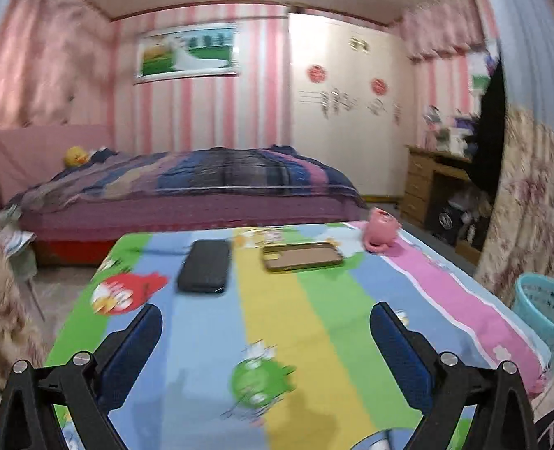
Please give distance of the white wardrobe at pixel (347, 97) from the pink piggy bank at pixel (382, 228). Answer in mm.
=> 2457 mm
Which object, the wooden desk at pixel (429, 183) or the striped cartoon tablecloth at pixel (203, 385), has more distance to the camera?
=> the wooden desk
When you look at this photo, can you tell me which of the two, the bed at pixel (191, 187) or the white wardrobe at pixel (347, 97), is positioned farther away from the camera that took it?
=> the white wardrobe
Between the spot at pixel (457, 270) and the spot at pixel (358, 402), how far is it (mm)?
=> 386 mm
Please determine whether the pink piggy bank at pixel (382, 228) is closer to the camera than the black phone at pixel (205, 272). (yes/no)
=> no
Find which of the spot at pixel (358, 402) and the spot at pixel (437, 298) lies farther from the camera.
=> the spot at pixel (437, 298)
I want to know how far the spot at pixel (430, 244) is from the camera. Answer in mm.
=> 1782 mm
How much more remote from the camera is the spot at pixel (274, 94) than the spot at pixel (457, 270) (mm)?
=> 2457 mm
